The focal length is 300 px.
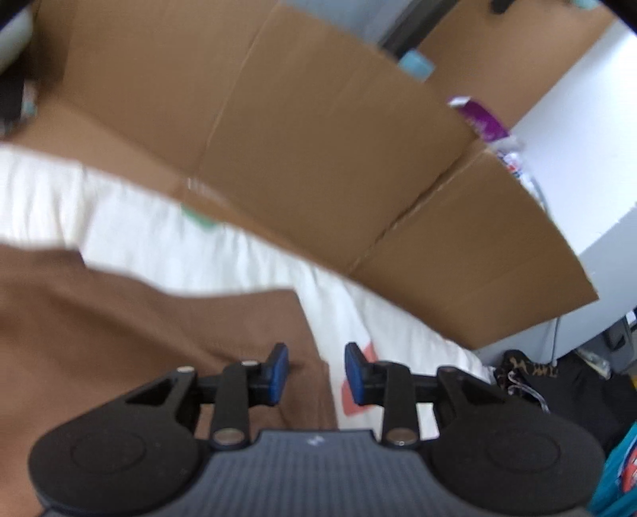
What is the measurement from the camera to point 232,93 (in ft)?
0.714

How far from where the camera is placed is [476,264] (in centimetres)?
24.7

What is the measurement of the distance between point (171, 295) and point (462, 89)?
49.8cm

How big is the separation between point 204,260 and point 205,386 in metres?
0.152

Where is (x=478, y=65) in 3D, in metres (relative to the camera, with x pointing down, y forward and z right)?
(-0.344, 0.321, 0.265)

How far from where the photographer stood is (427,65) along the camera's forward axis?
239mm

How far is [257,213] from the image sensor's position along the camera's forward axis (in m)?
0.296

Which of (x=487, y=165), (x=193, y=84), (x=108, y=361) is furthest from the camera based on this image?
(x=193, y=84)

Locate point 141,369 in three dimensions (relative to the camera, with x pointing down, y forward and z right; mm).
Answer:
(50, 135, -95)

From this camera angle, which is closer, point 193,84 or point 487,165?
point 487,165

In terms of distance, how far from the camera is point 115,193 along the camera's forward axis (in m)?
0.203

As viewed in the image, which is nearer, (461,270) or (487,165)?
(487,165)

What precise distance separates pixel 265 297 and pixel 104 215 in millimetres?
151

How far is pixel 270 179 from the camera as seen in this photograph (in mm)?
269

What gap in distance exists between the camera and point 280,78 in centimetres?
20.0

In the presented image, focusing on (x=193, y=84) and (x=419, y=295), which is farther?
(x=419, y=295)

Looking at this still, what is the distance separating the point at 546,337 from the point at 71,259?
0.549 metres

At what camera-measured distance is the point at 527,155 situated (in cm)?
31.5

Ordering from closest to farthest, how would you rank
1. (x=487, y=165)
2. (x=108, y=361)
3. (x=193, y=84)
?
(x=108, y=361) → (x=487, y=165) → (x=193, y=84)

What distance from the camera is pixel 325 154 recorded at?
0.240m

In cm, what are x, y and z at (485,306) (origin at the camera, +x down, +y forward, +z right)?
(3.1, 28.1, 18.9)

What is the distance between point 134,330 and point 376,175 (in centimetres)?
22.0

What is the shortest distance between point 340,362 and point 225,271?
11.8 cm
